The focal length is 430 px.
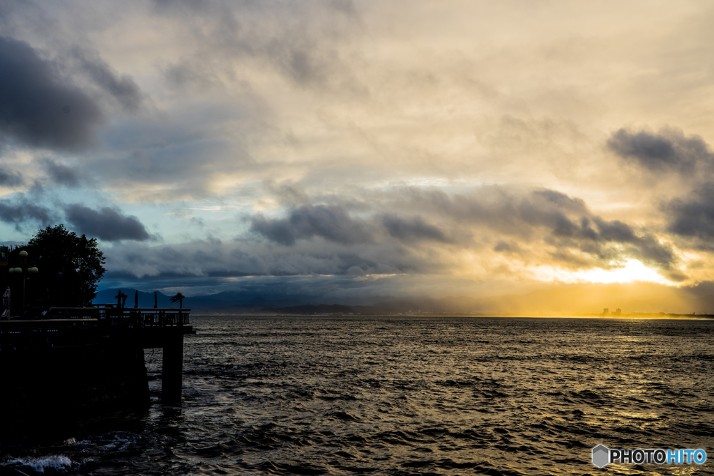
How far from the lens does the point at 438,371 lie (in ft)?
155

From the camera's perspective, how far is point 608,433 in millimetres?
23453

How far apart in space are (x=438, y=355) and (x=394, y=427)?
41341 millimetres

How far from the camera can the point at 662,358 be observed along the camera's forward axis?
6381cm

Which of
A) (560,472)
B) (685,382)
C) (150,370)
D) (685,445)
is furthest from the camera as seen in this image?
(150,370)

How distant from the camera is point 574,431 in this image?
78.5 ft

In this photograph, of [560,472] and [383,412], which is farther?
[383,412]

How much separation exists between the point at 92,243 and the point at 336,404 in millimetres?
64723

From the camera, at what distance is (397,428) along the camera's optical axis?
24.3 metres

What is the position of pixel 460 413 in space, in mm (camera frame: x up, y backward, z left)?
(-11183, -27609, -6590)

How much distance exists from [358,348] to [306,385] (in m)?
39.6

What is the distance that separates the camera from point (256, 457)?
19562 mm

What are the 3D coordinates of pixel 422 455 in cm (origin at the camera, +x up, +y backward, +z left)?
(-995, -1984, -301)

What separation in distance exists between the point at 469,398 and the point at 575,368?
1012 inches

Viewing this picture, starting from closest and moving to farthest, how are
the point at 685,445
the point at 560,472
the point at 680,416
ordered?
the point at 560,472, the point at 685,445, the point at 680,416

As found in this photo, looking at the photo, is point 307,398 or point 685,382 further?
point 685,382

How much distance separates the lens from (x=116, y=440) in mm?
21125

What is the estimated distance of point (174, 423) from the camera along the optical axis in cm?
2489

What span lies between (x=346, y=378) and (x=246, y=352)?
31.0 meters

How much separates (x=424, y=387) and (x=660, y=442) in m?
18.1

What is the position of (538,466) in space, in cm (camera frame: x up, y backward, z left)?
(-968, -1836, -769)

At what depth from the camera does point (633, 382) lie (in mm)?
40438
